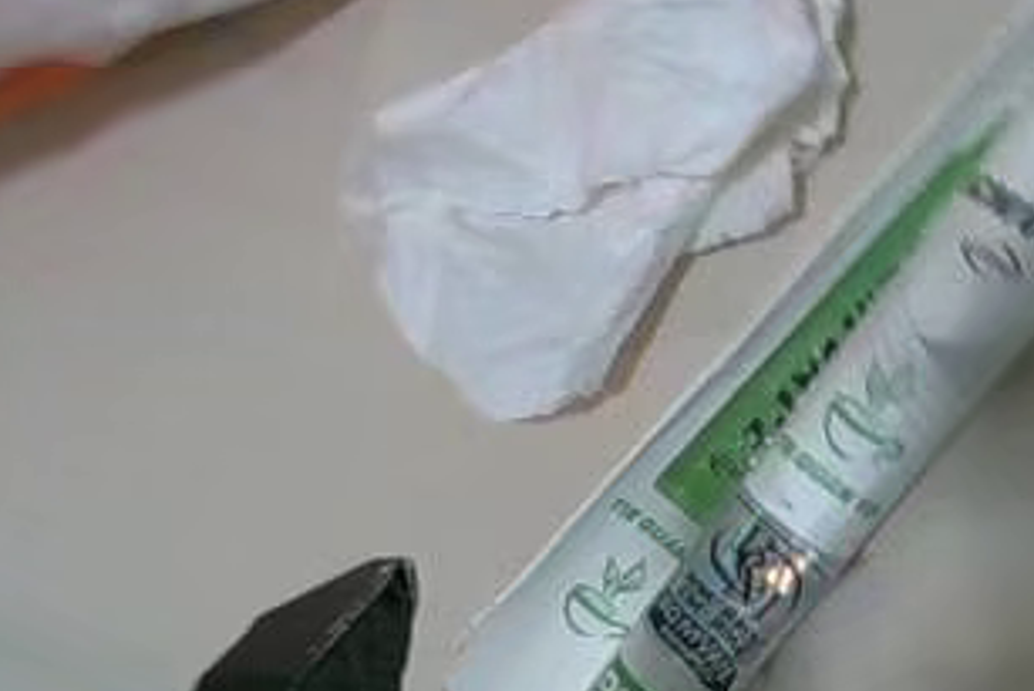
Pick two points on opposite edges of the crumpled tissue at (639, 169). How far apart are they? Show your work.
Physical size ≈ 8.1 cm
Opposite edges: (390, 309), (846, 54)
Size in pixels = √((846 - 390)² + (309 - 54)²) = 522 px
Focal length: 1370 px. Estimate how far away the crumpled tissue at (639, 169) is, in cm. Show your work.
Distance from the camera = focal length · physical size / size in pixels = 1370 · 8.1 / 522 = 21.3 cm
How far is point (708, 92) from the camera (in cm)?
20.0
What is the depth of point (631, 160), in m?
0.202
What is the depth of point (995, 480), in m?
0.186
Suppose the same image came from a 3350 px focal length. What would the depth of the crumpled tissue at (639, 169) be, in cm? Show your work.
Distance from the camera = focal length · physical size / size in pixels = 3350 · 8.1 / 522 = 52.0 cm
